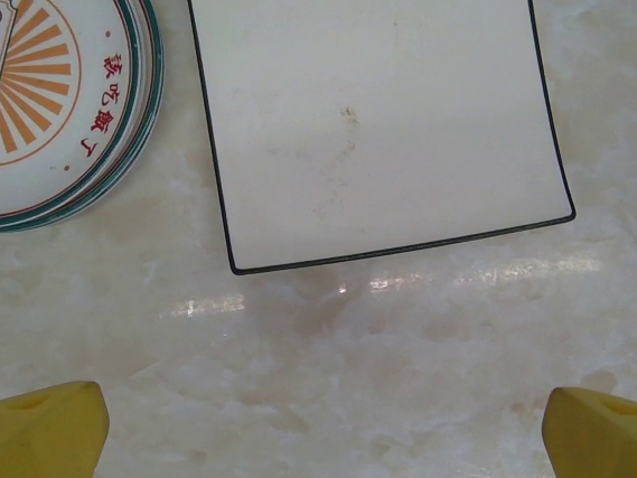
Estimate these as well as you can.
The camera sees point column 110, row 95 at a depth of 256 millimetres.
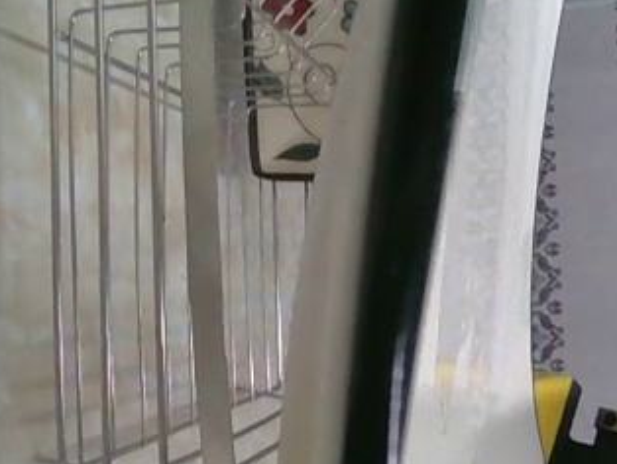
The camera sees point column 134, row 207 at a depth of 452 millimetres.
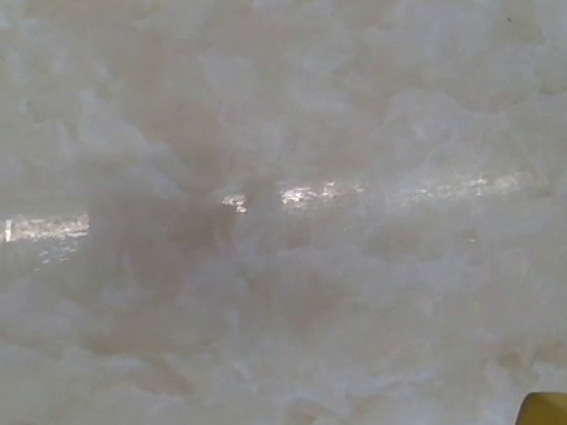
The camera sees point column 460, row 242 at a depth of 279 millimetres.
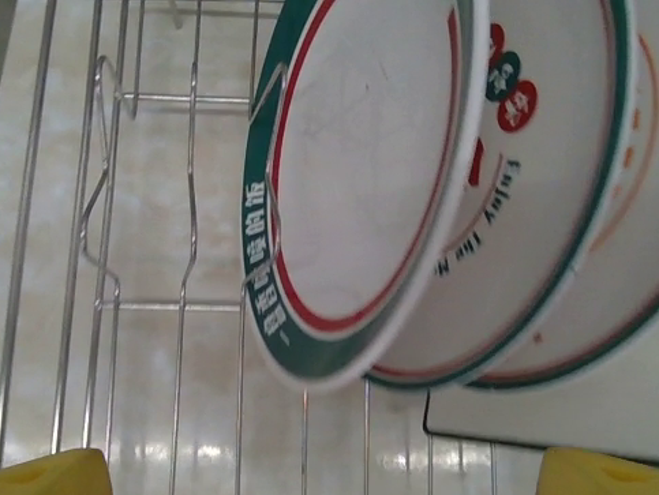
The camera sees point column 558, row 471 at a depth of 86 millimetres.
